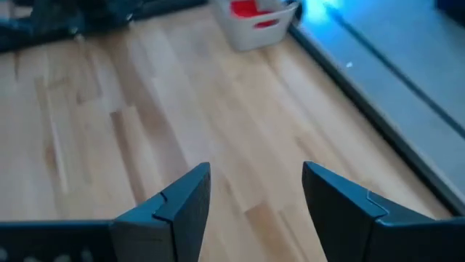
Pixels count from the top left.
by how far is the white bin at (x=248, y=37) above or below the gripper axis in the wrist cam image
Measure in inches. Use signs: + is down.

-2.7

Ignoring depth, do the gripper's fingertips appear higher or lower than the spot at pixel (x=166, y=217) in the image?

higher

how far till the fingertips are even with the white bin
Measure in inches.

15.7

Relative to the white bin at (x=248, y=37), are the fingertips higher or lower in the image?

lower

